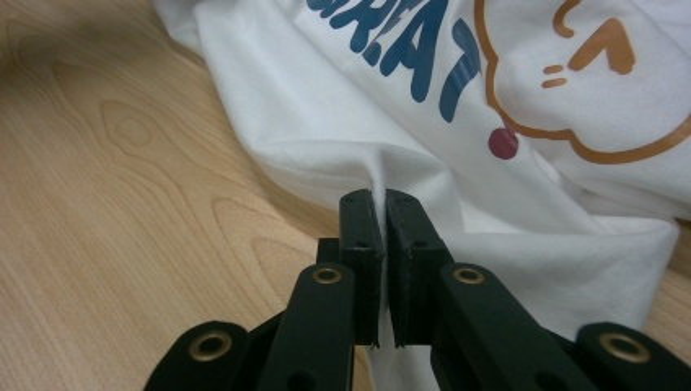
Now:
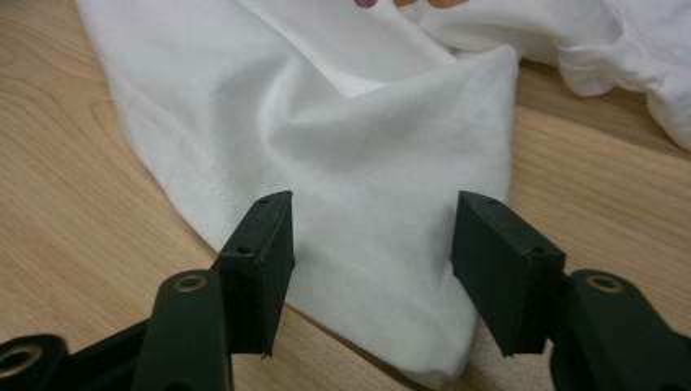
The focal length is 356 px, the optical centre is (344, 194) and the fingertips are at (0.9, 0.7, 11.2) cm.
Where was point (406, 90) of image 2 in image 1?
[544, 247]
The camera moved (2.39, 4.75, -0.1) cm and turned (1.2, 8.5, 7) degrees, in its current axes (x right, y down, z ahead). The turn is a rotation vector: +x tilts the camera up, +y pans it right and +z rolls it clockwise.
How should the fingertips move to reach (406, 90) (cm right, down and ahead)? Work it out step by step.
In image 1: (544, 247)
Lens distortion: small
Corrected for the turn = (544, 247) rotated by (-1.2, -8.5, -7) degrees = (485, 231)
Shift in y = 231 - 90 = 141 px
Pixels from centre = 231 - 194 = 37 px
Depth = (focal length × move down - pixels from centre × move ahead) / shift = (356 × 4.75 - 37 × (-0.1)) / 141 = (1691 - (-3.7)) / 141 = 1694.7 / 141 = 12.0 cm
Right of the camera = (x - centre x) × depth / focal length = (406 - 344) × 12.0 / 356 = 2.1 cm
Down from the camera = (y - centre y) × depth / focal length = (90 - 194) × 12.0 / 356 = -3.5 cm
Offset = (right, down, depth) - fingertips = (2.1, -3.5, 12.0) - (0.9, 0.7, 11.2) = (1.2, -4.2, 0.8) cm
If I closed now, would that point be between the fingertips? no
